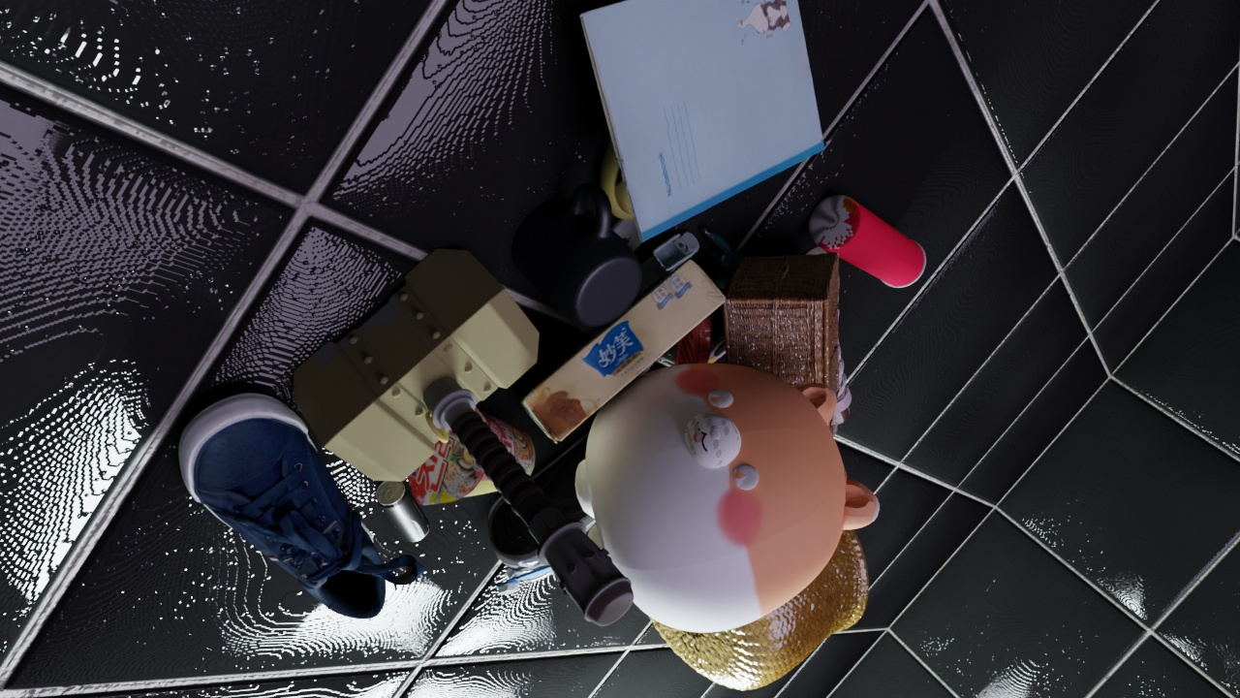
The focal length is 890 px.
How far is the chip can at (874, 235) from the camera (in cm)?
113.7
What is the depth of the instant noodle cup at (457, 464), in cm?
88.2
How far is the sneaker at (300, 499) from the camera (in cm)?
76.8
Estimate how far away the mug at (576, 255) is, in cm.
78.9
